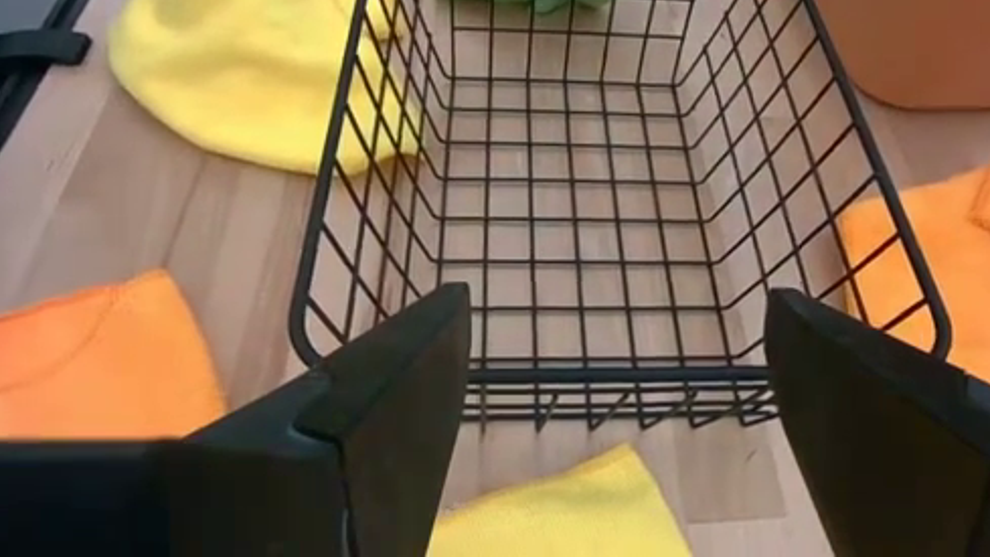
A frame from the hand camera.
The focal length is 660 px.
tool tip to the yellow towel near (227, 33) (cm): 35.6
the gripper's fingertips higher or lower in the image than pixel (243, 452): higher
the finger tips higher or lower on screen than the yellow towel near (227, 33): lower
